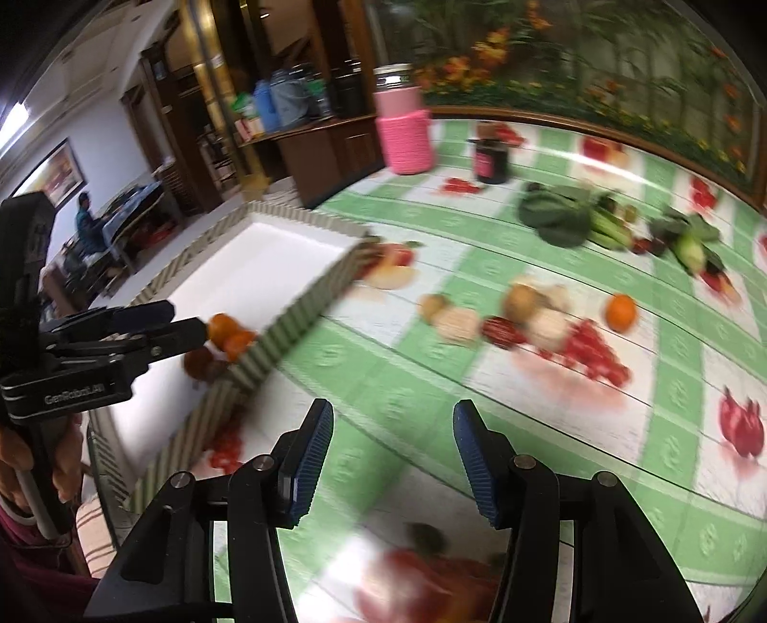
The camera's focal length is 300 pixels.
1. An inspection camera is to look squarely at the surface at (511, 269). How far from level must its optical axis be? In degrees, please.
Roughly 90°.
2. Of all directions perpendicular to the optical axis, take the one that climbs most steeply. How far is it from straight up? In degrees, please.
Roughly 45°.
